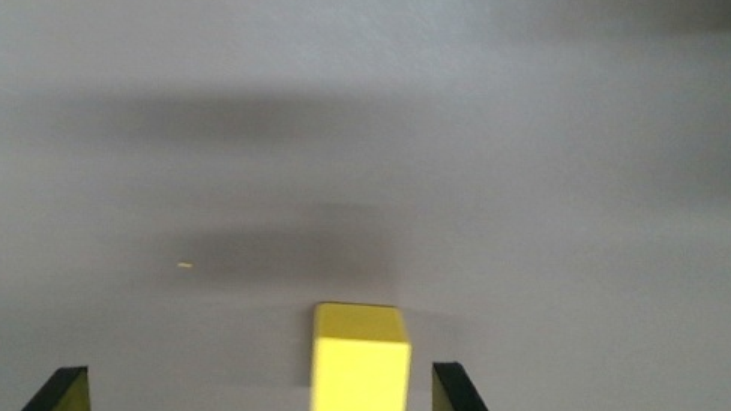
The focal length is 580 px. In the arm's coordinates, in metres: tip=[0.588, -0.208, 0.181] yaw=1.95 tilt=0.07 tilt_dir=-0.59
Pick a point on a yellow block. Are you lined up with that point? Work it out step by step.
Yellow block: pixel (359, 363)
Where the gripper would land: (297, 212)
Offset right in the image ≈ 0.035 m
Offset up in the image ≈ -0.072 m
Image right, in the arm's axes = (cos(yaw), sin(yaw)) = (cos(1.95), sin(1.95)) = (-0.370, 0.929)
Image up, in the arm's axes = (-sin(yaw), cos(yaw)) = (-0.929, -0.370)
Move = offset right × image right + offset up × image up = 0.035 × (-0.370, 0.929) + (-0.072) × (-0.929, -0.370) = (0.054, 0.059) m
Goal = tip + move = (0.588, -0.208) + (0.054, 0.059) = (0.642, -0.149) m
Length of the move = √(0.054² + 0.059²) = 0.080 m
Lined up (within 0.02 m)? 0.080 ≥ 0.02, so no
